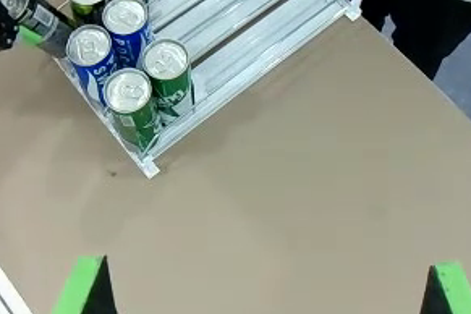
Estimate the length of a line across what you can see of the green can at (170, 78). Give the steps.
Real span ≈ 4.4 cm
Endpoints: (152, 85), (190, 72)
Span in pixels = sqrt((190 - 152)^2 + (85 - 72)^2) = 40 px
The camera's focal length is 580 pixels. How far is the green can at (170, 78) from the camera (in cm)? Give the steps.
Depth = focal length * real span / span in pixels = 580 * 4.4 / 40 = 63.8 cm
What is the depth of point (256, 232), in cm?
69.5
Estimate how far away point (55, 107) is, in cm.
74.6
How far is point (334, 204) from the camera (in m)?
0.711
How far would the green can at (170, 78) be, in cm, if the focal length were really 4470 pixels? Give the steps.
Depth = focal length * real span / span in pixels = 4470 * 4.4 / 40 = 491.7 cm
